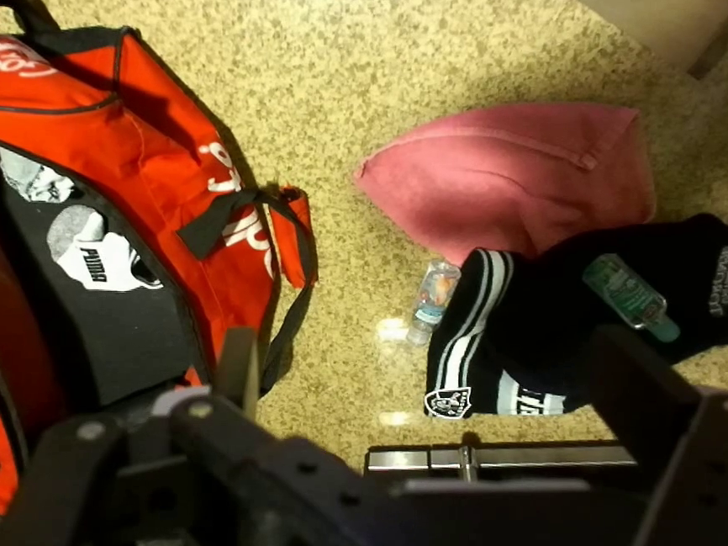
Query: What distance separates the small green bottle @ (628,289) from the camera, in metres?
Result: Around 0.588 metres
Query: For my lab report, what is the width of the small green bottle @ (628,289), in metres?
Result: Around 0.040 metres
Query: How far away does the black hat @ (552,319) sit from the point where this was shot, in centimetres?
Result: Around 62.2 centimetres
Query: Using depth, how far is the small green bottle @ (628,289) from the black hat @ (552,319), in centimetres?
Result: Around 7.4 centimetres
